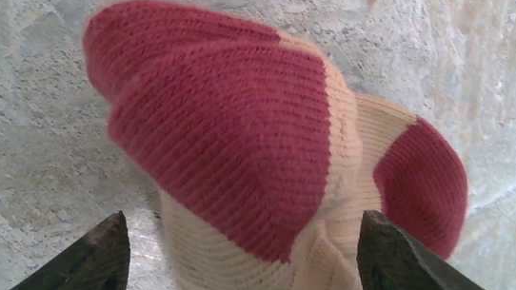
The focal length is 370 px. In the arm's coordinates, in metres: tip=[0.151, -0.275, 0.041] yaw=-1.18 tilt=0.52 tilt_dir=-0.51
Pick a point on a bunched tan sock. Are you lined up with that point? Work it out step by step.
Bunched tan sock: pixel (250, 161)
Where the gripper would land: (245, 232)
Gap right in the picture ≈ -0.004 m
Gap up in the picture ≈ 0.023 m
Picture right, in the arm's axes = (cos(yaw), sin(yaw)) = (cos(-1.18), sin(-1.18)) = (0.381, -0.925)
Picture up, in the arm's axes = (-sin(yaw), cos(yaw)) = (0.925, 0.381)
Move = gap right · picture right + gap up · picture up = -0.004 · (0.381, -0.925) + 0.023 · (0.925, 0.381) = (0.020, 0.012) m
Goal = tip + move = (0.151, -0.275) + (0.020, 0.012) = (0.171, -0.263) m
Length of the move = √(0.020² + 0.012²) = 0.023 m
Lined up (within 0.02 m)? 0.023 ≥ 0.02, so no
